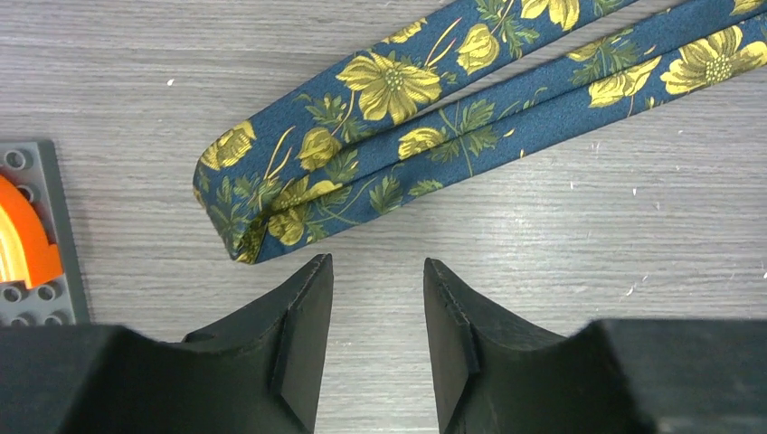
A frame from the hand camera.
* **tool tip to the orange arch at (30, 259) along axis:** 1.3 centimetres
* **forward gap from fingertips along the tool axis to the grey baseplate at (49, 305):** 0.8 centimetres
* **the grey baseplate at (49, 305) side relative to gripper (left/right):** left
